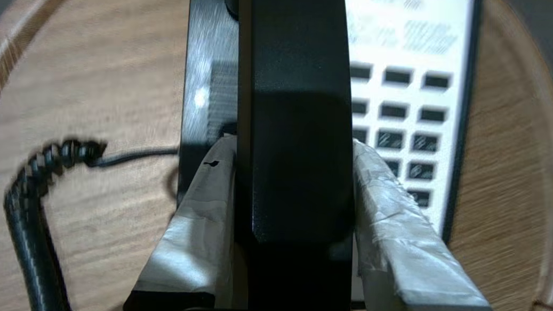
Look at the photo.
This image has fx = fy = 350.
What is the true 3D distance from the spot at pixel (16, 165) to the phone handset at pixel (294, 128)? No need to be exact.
Roughly 19 centimetres in a straight line.
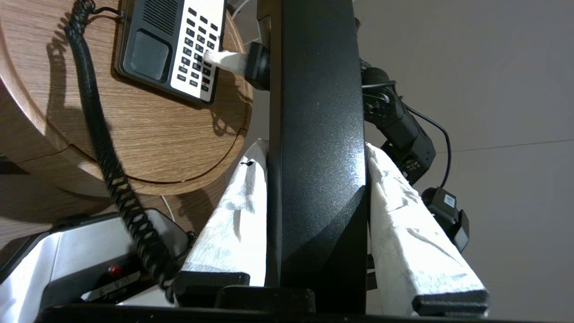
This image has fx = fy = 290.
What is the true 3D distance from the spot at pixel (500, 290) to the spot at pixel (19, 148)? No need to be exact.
Roughly 109 centimetres in a straight line.
